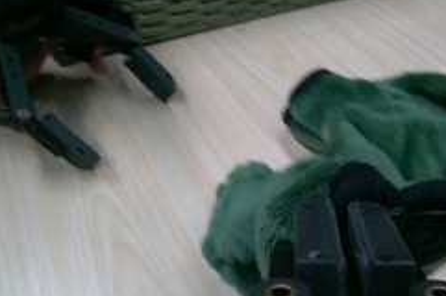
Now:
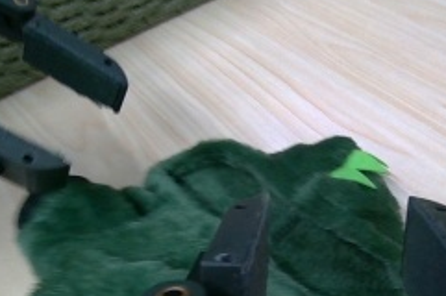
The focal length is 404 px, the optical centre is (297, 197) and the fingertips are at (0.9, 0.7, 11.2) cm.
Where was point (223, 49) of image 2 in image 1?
[384, 27]
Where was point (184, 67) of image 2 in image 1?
[355, 34]
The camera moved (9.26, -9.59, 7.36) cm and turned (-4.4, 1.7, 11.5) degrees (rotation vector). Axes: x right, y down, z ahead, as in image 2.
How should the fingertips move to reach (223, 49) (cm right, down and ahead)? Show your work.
Same point in image 1: (384, 27)
Lens distortion: small
Without the rotation = (384, 27) rotated by (4.4, -1.7, -11.5) degrees = (335, -23)
Disparity in x = 335 - 223 = 112 px
Pixels from centre = 335 - 297 = 38 px
Depth = (focal length × move right - pixels from centre × move ahead) / disparity = (404 × 9.26 - 38 × 7.36) / 112 = (3741.04 - 279.68) / 112 = 3461.36 / 112 = 30.9 cm
Right of the camera ≈ -5.7 cm
Down from the camera ≈ -11.5 cm
Offset = (right, down, depth) - fingertips = (-5.7, -11.5, 30.9) - (0.9, 0.7, 11.2) = (-6.6, -12.2, 19.7) cm
Is that point where the fingertips would close? no
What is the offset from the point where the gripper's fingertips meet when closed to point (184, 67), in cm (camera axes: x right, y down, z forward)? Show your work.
Same point in image 1: (355, 34)
Lens distortion: small
Without the rotation = (355, 34) rotated by (4.4, -1.7, -11.5) degrees = (307, -10)
Disparity in x = 307 - 184 = 123 px
Pixels from centre = 307 - 297 = 10 px
Depth = (focal length × move right - pixels from centre × move ahead) / disparity = (404 × 9.26 - 10 × 7.36) / 123 = (3741.04 - 73.6) / 123 = 3667.44 / 123 = 29.8 cm
Right of the camera = (x - centre x) × depth / focal length = (184 - 297) × 29.8 / 404 = -8.3 cm
Down from the camera = (y - centre y) × depth / focal length = (67 - 197) × 29.8 / 404 = -9.6 cm
Offset = (right, down, depth) - fingertips = (-8.3, -9.6, 29.8) - (0.9, 0.7, 11.2) = (-9.2, -10.3, 18.6) cm
Is that point where the fingertips would close? no
